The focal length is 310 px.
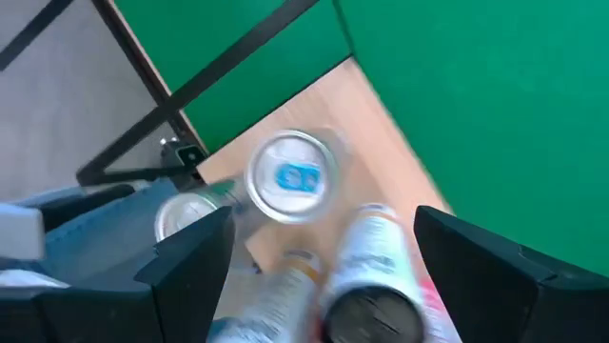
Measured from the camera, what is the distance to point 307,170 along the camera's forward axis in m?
0.225

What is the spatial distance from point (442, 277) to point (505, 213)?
28.5 cm

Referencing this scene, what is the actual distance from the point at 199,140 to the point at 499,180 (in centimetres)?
34.0

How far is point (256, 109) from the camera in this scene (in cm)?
36.0

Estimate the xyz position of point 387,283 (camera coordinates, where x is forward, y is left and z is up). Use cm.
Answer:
(15.7, -4.3, -5.6)

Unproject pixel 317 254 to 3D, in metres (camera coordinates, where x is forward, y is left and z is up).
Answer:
(0.319, -0.014, -0.085)

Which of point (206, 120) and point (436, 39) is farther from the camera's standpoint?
point (206, 120)

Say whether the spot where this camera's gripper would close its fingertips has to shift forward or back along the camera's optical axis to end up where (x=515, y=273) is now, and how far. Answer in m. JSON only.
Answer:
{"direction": "back", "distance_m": 0.045}

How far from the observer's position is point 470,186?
0.322 m

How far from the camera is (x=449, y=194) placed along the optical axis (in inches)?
12.91

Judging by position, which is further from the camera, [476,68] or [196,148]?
[196,148]

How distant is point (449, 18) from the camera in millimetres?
304

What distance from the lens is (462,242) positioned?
0.265 feet

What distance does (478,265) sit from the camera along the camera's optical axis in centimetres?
7.6

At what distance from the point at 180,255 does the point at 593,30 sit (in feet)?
1.274

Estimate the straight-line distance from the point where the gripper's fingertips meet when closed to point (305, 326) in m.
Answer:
0.137

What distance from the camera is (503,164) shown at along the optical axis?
31.2 centimetres

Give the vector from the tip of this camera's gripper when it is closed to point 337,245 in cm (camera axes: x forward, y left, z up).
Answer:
(20.4, -2.3, -5.5)

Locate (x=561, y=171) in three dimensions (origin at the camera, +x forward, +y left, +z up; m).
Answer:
(0.301, -0.254, 0.002)

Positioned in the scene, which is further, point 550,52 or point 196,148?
point 196,148

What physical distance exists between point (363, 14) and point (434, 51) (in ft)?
0.270

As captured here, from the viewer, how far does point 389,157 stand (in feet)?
0.958

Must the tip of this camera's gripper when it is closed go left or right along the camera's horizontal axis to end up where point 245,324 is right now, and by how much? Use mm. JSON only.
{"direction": "left", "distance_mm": 48}

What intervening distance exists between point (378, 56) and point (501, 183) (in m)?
0.183

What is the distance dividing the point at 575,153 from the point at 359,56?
0.761 feet
